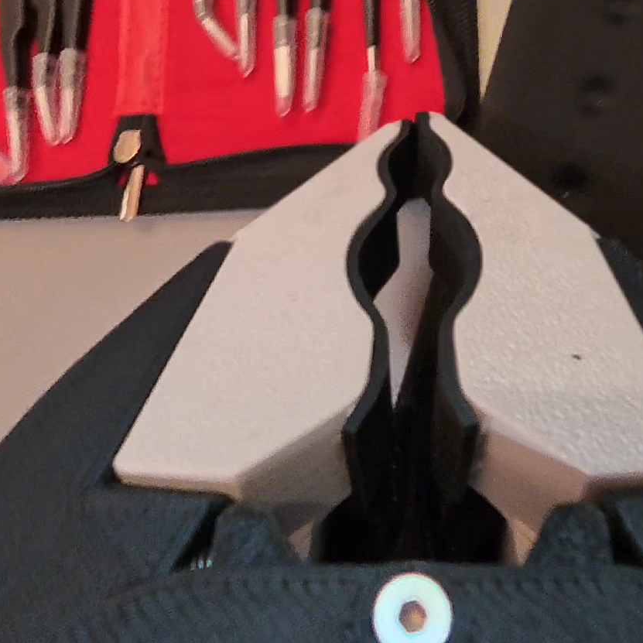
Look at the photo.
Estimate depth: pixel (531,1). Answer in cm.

13.1 centimeters, roughly.

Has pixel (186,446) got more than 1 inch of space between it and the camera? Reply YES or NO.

YES

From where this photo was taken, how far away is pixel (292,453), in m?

Maybe 0.071 meters.

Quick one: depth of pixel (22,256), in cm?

19.8 centimeters.

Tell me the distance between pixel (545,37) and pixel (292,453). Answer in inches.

4.3 inches or so.

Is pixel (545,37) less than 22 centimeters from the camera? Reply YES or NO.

YES

